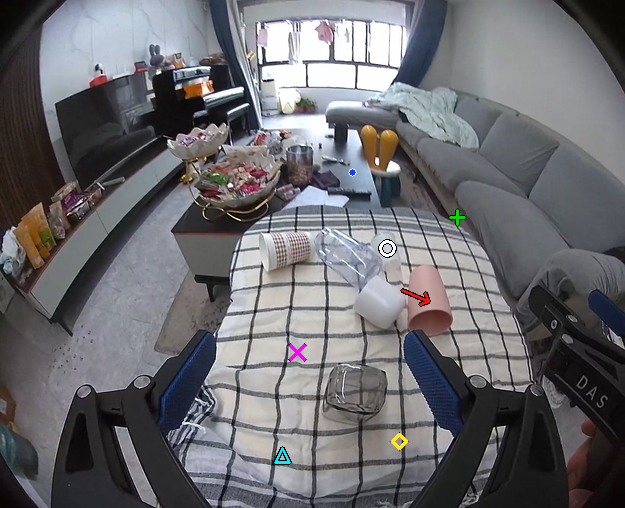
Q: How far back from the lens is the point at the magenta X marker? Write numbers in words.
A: thirteen inches
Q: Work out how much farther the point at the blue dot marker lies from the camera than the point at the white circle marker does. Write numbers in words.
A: twenty-one inches
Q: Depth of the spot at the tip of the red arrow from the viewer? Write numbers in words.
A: thirteen inches
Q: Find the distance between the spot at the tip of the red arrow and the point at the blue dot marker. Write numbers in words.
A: thirty-one inches
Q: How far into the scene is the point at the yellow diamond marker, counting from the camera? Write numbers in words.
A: nine inches
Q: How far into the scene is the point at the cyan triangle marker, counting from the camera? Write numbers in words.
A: nine inches
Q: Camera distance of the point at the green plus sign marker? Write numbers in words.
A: forty-three inches
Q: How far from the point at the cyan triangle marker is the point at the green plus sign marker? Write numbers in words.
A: fifty-one inches
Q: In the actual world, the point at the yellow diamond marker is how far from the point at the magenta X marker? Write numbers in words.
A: eight inches
